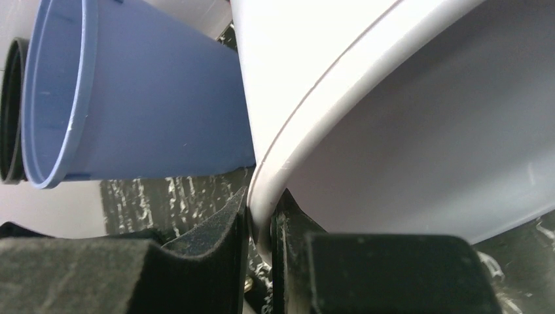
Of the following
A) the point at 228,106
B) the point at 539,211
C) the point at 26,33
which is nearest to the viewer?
the point at 539,211

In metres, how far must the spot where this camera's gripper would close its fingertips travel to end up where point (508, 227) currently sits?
0.23

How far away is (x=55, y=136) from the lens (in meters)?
0.37

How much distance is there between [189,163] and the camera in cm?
37.2

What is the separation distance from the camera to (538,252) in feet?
0.81

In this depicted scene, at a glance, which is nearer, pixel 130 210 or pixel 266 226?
pixel 266 226

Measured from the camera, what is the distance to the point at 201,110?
337mm

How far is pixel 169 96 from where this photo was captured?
30.1cm

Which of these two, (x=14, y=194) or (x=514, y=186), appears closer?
(x=514, y=186)

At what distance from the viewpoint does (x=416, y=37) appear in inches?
2.54

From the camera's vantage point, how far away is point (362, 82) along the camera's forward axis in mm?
74

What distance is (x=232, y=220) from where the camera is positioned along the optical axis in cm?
9.4

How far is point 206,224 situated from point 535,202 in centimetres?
27.0

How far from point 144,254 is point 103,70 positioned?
0.875 feet

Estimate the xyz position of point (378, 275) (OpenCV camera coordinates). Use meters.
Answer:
(0.011, 0.013, 0.031)

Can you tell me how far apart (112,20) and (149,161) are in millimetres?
147

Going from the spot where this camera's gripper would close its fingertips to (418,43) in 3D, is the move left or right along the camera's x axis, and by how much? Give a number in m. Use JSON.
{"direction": "right", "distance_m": 0.041}

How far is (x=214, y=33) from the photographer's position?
1.871 feet

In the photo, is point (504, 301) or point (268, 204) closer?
point (268, 204)

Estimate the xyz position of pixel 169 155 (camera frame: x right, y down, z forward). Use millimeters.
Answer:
(-128, -5, 337)

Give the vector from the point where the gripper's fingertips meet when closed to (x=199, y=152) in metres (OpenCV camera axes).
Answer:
(-0.093, -0.027, 0.217)

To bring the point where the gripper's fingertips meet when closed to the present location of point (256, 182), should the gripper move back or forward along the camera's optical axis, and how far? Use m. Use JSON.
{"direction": "back", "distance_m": 0.043}

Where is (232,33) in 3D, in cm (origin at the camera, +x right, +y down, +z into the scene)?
(-8.7, -24.0, 53.4)

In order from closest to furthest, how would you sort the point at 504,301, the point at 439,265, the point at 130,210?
the point at 439,265, the point at 504,301, the point at 130,210

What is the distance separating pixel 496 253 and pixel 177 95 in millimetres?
357

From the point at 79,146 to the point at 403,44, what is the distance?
28.0cm

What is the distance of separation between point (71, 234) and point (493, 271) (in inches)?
39.51
